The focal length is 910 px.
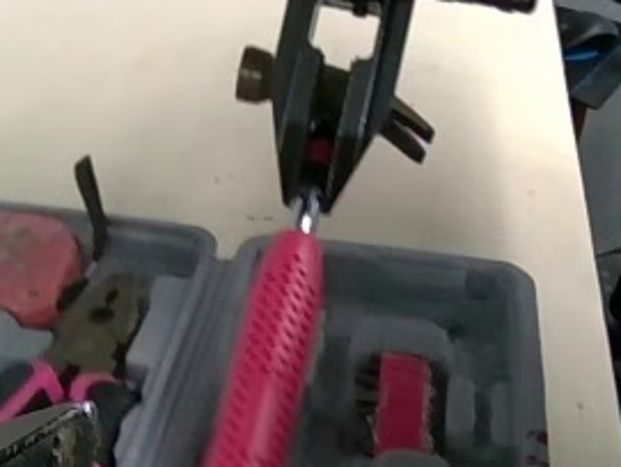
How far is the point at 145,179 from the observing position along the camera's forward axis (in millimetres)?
429

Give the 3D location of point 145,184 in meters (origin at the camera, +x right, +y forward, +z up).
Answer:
(-0.076, 0.427, 0.022)

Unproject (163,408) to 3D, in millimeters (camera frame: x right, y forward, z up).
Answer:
(-47, 286, -57)

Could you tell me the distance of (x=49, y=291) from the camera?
332 millimetres

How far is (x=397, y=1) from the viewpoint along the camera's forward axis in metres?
0.313

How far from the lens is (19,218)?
36.7 cm

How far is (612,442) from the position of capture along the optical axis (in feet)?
1.001

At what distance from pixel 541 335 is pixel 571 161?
0.493 feet

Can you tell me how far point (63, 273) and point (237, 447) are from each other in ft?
0.430

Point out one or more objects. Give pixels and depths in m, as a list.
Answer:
- pink-handled steel hammer (257,388): 0.256 m

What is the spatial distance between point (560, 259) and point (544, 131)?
12.3 centimetres

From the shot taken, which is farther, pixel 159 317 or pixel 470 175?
pixel 470 175

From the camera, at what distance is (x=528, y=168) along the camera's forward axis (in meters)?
0.463

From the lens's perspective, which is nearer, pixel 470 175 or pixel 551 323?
pixel 551 323

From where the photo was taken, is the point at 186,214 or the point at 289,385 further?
the point at 186,214

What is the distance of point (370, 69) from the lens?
313 millimetres

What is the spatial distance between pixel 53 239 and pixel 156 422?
0.109 m

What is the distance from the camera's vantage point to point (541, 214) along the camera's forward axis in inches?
16.76
